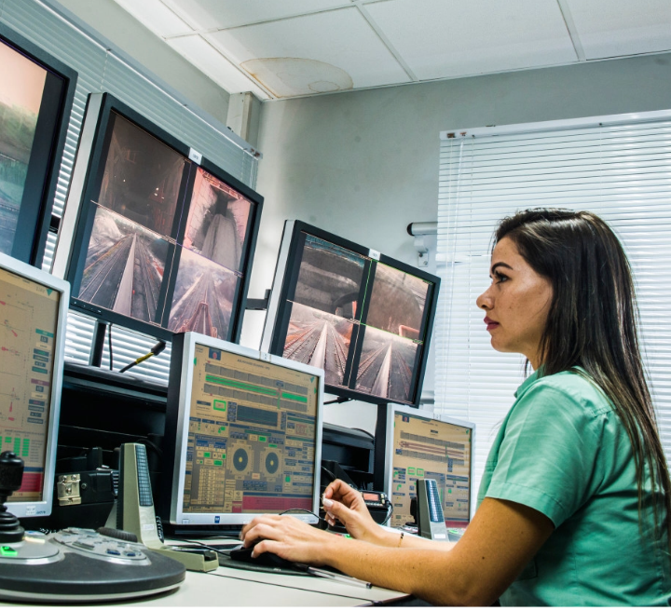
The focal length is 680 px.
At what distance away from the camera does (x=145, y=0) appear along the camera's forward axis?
301 cm

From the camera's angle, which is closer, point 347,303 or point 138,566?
point 138,566

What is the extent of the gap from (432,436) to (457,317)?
1038mm

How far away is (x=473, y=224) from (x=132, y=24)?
1829 millimetres

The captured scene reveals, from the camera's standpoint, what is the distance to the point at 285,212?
3.63 meters

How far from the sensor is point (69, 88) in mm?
1454

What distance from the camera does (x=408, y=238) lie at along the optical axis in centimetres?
333

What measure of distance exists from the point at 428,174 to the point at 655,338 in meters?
1.29

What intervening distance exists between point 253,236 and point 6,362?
1.11 metres

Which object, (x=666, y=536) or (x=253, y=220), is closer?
(x=666, y=536)

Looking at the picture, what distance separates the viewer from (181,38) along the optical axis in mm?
3275

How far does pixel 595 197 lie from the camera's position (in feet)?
9.87

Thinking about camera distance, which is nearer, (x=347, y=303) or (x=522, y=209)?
(x=347, y=303)

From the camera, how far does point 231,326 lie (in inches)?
76.6

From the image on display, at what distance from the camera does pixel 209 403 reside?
1.37m

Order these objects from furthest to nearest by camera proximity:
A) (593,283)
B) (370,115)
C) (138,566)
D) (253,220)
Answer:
(370,115), (253,220), (593,283), (138,566)

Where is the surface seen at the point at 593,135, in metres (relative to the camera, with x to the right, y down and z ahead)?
(1.16, -0.76, 3.05)

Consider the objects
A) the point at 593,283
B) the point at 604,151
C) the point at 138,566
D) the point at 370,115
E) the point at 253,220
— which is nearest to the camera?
the point at 138,566

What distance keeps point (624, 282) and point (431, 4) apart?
2104 mm

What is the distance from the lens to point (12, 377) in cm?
100

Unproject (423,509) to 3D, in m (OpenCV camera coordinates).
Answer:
(0.23, 0.54, 1.79)

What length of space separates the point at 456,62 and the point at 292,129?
975 mm

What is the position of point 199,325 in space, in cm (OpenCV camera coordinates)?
(-36, 5, 180)
